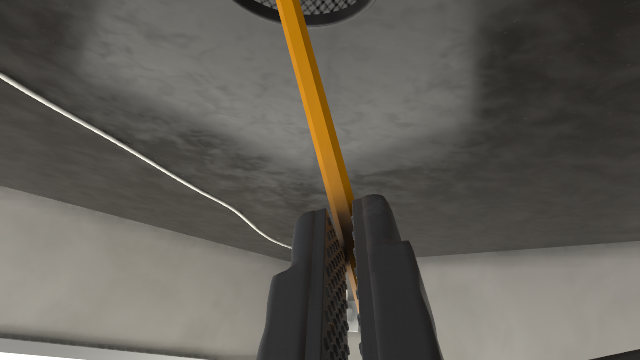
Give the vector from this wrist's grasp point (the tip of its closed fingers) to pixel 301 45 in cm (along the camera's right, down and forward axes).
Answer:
(-1.5, -6.2, 1.4)

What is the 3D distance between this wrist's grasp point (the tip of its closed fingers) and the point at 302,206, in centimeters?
76.4

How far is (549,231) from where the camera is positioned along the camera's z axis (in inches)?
34.13

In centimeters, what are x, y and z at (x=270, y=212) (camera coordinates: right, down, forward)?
(-10.0, 6.6, 98.6)

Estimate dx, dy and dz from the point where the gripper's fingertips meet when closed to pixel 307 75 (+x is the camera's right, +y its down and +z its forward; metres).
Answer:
(-0.013, -0.051, 0.012)

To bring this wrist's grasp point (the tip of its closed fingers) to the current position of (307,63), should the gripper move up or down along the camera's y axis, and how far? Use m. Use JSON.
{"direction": "up", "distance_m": 0.055}

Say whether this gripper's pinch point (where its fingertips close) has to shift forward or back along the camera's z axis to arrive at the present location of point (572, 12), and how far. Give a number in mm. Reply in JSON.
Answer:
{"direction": "forward", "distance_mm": 198}

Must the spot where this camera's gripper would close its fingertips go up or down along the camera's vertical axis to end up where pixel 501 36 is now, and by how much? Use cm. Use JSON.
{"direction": "up", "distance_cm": 12.9}

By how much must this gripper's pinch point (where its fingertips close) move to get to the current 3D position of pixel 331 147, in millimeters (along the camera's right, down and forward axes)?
(-5, -26, 5)

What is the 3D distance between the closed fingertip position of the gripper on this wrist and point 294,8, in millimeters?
80

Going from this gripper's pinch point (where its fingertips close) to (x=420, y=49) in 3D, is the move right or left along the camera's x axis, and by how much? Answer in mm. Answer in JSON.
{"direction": "right", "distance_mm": 77}

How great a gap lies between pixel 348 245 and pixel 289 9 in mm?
85

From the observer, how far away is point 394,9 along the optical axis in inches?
14.65

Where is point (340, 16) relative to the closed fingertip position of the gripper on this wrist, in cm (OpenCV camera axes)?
(0.1, -9.6, 8.7)

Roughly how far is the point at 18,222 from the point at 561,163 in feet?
3.605

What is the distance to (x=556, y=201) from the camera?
72.0 centimetres

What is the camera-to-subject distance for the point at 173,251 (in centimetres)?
131.5

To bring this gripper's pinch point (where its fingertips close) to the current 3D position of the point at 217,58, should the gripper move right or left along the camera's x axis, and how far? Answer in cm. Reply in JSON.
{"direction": "left", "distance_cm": 10.7}

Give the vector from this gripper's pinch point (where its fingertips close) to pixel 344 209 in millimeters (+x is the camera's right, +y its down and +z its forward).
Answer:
(-1, -6, 1)
